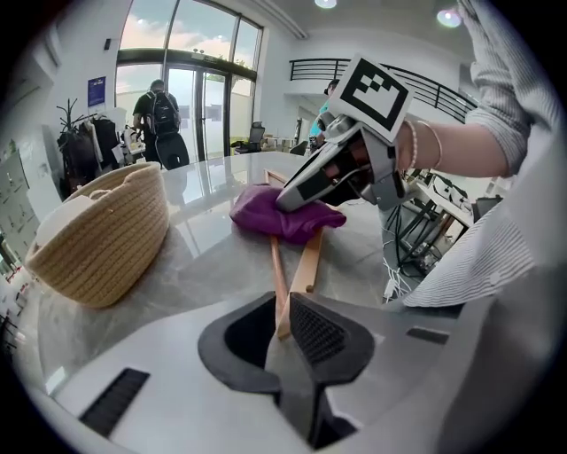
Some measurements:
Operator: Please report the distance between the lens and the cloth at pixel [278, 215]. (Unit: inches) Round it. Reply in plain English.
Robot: Somewhere near 7 inches.
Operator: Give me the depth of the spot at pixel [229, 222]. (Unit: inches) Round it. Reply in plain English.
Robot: It's about 8 inches away.
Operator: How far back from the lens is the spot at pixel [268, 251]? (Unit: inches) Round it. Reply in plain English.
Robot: 6 inches.
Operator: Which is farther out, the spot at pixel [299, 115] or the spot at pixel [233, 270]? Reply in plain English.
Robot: The spot at pixel [299, 115], by depth.
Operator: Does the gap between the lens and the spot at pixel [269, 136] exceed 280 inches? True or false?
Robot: false
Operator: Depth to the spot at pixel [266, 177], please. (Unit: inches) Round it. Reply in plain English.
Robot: Around 15 inches.
